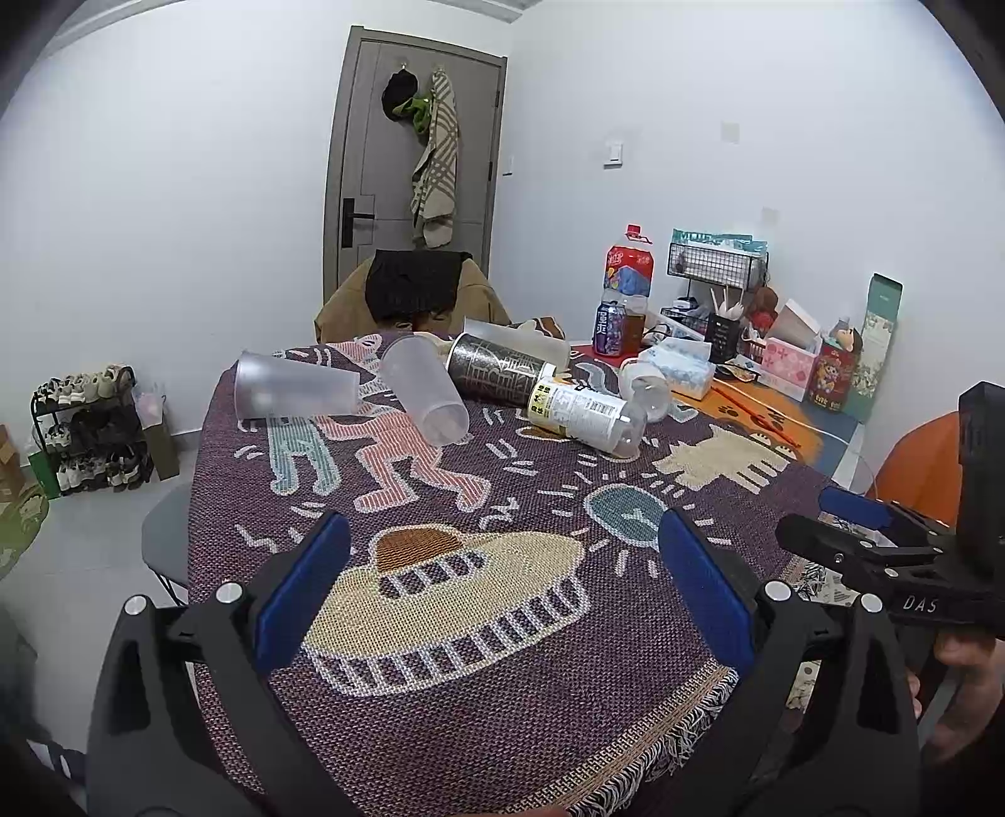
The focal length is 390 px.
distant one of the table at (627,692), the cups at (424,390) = the cups
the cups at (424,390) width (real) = 6.6 centimeters
